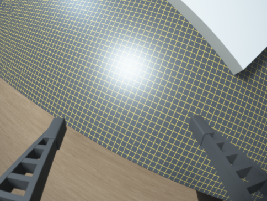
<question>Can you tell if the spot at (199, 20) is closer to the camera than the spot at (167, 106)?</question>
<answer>yes</answer>
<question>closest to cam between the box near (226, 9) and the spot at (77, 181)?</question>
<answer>box near (226, 9)</answer>
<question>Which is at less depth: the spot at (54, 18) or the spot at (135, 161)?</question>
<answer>spot at (135, 161)</answer>
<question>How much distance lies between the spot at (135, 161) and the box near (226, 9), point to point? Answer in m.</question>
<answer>0.333</answer>
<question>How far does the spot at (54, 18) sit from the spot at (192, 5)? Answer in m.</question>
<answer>0.348</answer>
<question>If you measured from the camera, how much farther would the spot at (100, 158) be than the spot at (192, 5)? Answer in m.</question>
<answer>0.988</answer>
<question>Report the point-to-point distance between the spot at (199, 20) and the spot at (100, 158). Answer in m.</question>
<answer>1.198</answer>
